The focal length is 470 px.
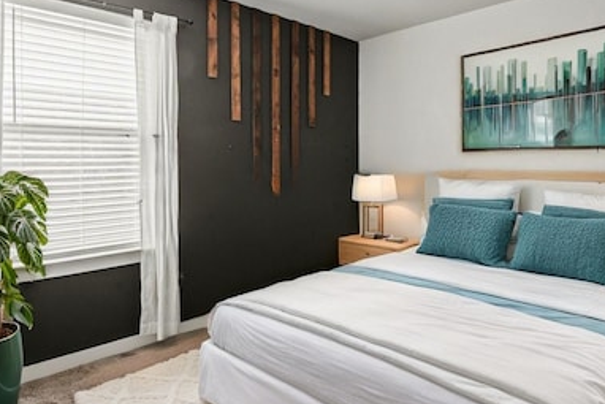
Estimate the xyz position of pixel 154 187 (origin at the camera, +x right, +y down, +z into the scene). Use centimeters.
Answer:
(-97, -11, 332)

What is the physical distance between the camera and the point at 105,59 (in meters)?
3.15

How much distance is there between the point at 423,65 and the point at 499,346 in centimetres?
292

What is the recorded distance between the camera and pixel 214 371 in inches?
97.3

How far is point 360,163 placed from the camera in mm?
4719

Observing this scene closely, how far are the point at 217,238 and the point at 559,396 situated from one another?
2750mm

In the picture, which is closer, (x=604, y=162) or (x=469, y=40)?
(x=604, y=162)

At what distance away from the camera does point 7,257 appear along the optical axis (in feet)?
7.96

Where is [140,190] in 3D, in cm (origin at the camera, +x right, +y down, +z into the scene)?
(-106, -9, 334)

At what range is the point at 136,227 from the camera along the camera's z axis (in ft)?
11.0

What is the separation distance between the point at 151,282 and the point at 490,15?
3217 millimetres

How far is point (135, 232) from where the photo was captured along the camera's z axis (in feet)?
11.0

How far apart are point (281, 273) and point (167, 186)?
4.29 ft

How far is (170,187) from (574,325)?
2587mm

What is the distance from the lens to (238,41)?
3.64 m

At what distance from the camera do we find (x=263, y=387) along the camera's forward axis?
2168 millimetres

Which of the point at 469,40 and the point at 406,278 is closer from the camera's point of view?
the point at 406,278

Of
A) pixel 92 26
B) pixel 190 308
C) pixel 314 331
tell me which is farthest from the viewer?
pixel 190 308

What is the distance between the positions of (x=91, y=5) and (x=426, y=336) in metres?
2.77

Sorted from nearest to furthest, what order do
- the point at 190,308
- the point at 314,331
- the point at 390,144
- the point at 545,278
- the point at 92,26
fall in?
the point at 314,331 < the point at 545,278 < the point at 92,26 < the point at 190,308 < the point at 390,144

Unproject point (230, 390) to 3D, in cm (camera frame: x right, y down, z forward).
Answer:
(-32, 88, 236)

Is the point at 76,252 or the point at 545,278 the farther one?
the point at 76,252

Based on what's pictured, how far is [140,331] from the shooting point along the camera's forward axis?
341cm
